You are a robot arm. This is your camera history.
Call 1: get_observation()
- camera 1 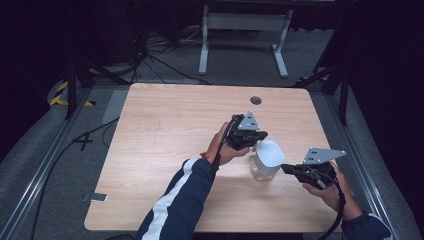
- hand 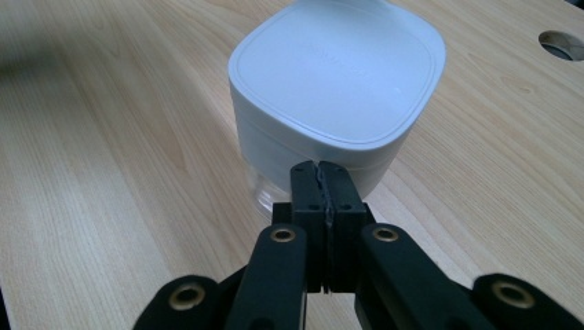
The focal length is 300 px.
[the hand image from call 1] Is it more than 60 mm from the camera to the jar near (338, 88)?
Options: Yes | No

Yes

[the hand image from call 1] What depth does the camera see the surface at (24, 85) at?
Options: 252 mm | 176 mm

252 mm

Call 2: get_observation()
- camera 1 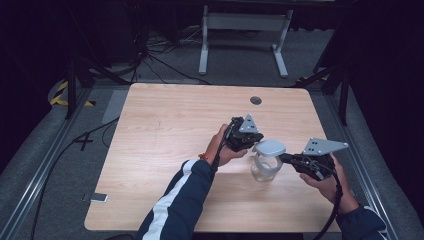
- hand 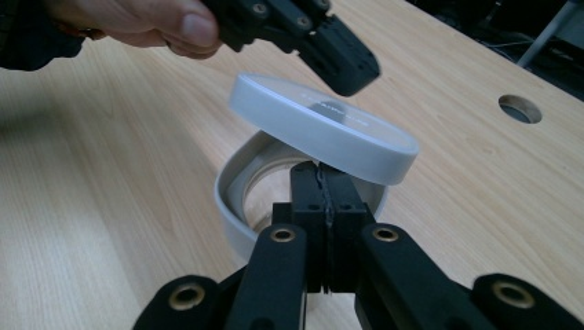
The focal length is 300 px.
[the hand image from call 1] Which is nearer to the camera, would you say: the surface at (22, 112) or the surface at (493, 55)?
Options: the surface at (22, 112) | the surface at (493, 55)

the surface at (22, 112)

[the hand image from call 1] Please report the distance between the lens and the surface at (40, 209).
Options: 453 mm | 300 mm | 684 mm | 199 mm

199 mm

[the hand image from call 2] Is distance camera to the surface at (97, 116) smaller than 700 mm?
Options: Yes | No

Yes

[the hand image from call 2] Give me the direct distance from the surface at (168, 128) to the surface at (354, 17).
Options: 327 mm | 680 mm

327 mm

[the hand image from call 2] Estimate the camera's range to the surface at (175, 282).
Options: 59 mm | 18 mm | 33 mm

59 mm

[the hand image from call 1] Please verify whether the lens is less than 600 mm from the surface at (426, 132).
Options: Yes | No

Yes

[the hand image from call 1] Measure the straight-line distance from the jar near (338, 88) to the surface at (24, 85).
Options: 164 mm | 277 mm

277 mm

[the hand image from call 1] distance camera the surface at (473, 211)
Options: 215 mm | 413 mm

215 mm

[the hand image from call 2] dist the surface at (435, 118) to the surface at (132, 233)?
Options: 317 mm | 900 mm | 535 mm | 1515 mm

317 mm

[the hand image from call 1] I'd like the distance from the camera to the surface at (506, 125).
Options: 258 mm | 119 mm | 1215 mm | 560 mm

258 mm

